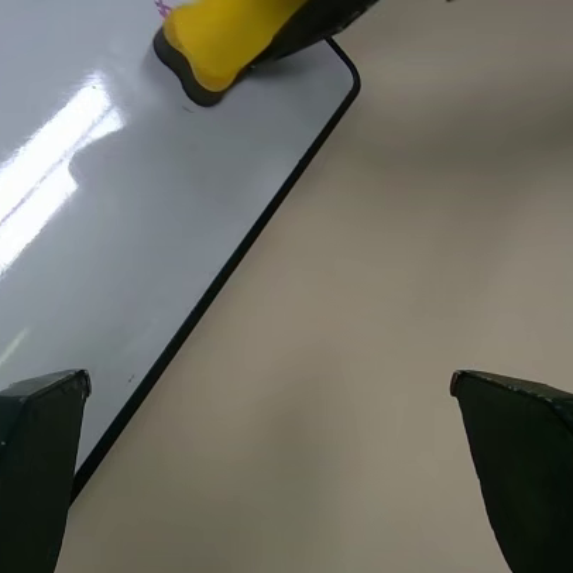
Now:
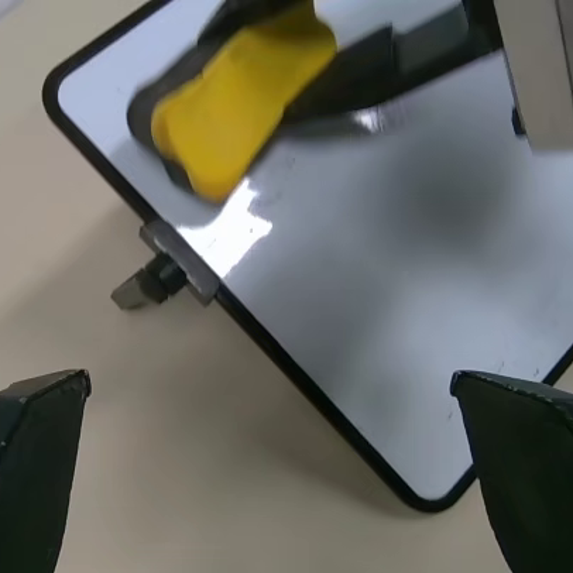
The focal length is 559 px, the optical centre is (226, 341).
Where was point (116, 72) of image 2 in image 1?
out of view
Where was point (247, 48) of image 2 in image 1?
out of view
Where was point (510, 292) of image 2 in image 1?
[98, 303]
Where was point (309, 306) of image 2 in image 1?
out of view
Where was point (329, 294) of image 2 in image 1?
out of view
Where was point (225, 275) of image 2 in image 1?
out of view
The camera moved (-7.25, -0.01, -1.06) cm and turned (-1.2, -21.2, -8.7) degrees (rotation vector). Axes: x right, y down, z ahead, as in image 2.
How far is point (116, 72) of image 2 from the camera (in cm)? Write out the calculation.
Match in image 1: out of view, so can't triangulate
Depth by eye ≈ 18.8 cm
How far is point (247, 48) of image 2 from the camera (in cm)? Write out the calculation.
Match in image 1: out of view, so can't triangulate
Depth by eye ≈ 15.8 cm
